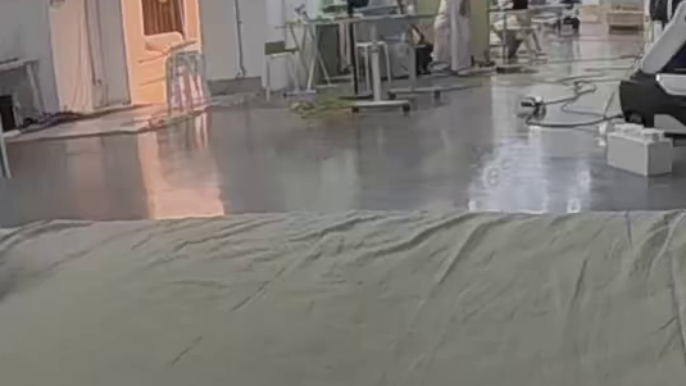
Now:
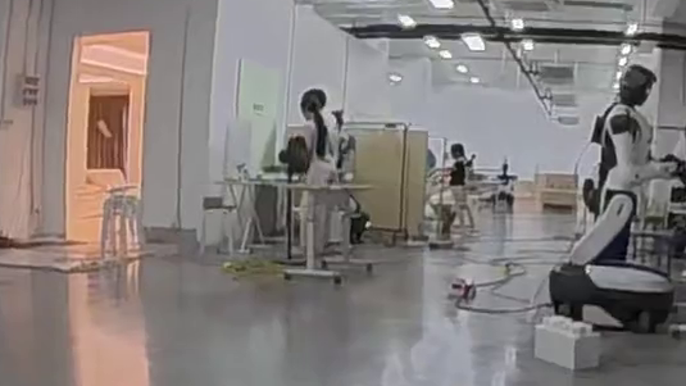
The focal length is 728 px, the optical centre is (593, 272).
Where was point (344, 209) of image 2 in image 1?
[408, 41]
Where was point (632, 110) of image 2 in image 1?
out of view
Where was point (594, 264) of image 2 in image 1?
[664, 72]
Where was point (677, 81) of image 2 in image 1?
out of view
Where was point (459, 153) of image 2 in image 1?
out of view
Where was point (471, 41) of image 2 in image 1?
out of view
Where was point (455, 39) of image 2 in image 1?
out of view
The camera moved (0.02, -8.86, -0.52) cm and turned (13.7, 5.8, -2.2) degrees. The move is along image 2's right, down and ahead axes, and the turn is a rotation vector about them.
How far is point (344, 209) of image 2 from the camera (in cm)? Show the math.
In image 1: (408, 41)
Lens distortion: too large to triangulate
Estimated depth ≈ 631.9 cm
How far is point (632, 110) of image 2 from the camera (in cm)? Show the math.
In image 1: out of view, so can't triangulate
Estimated depth ≈ 419.0 cm
